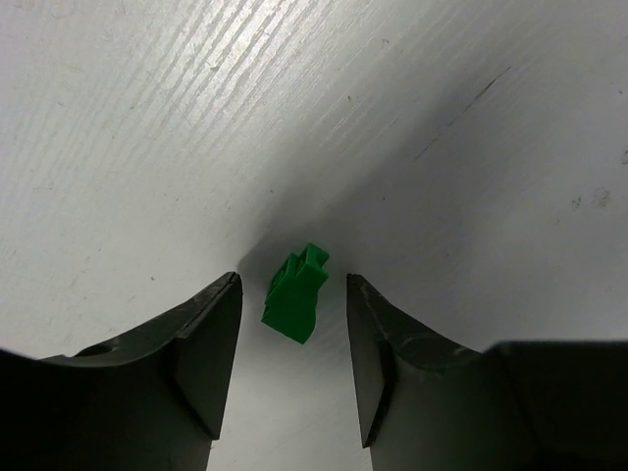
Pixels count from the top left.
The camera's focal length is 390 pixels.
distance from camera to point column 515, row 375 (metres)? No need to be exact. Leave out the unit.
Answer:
0.04
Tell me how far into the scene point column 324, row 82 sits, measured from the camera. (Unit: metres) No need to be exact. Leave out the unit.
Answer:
0.12
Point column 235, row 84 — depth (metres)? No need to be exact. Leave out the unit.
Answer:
0.12
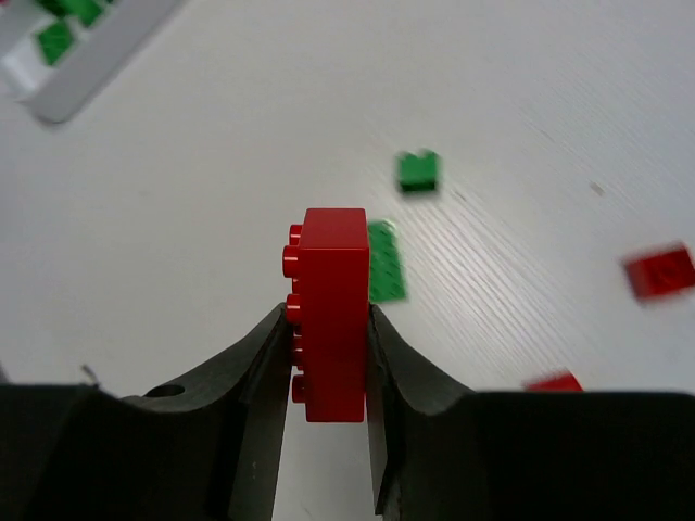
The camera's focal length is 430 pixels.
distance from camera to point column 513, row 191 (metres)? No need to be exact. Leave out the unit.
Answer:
0.32
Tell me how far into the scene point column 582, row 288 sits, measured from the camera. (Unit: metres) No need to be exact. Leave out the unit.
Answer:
0.31
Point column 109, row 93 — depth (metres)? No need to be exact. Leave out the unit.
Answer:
0.40
